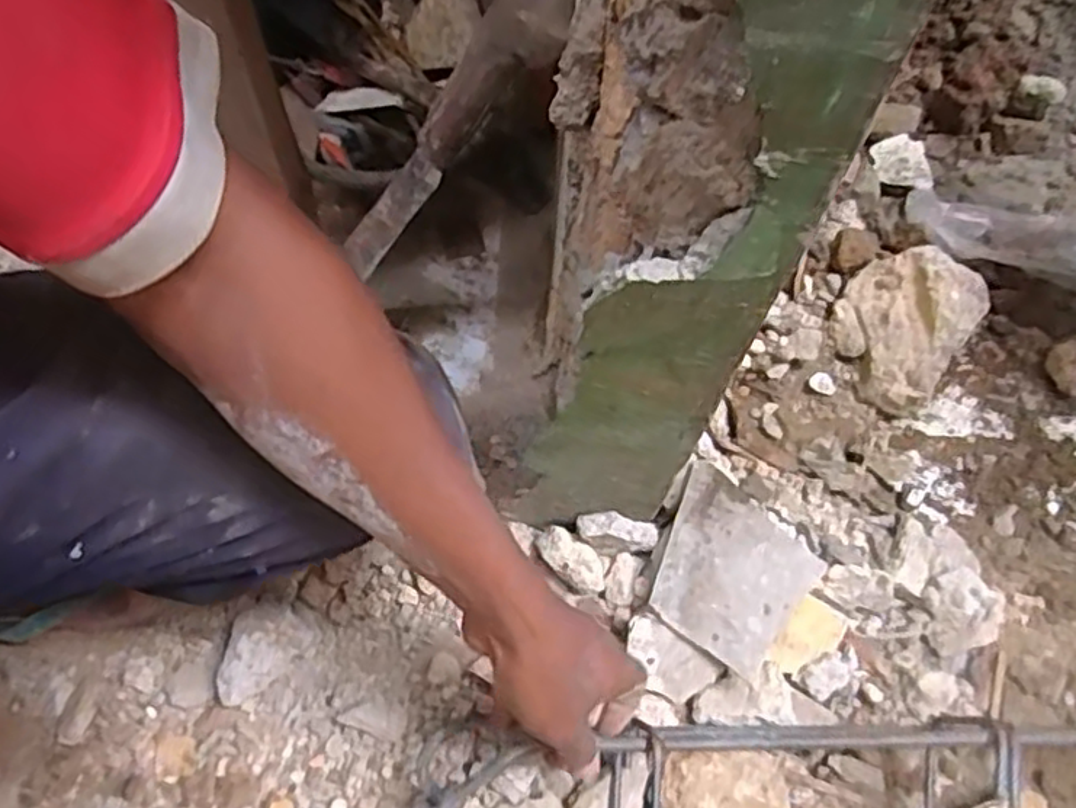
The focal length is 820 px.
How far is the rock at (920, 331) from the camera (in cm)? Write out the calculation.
Endpoints: (949, 256), (859, 394)
Real span ≈ 15.3 cm
Span in pixels = √((949 − 859)² + (394 − 256)²) = 165 px
Depth = focal length × real span / span in pixels = 820 × 15.3 / 165 = 76.0 cm
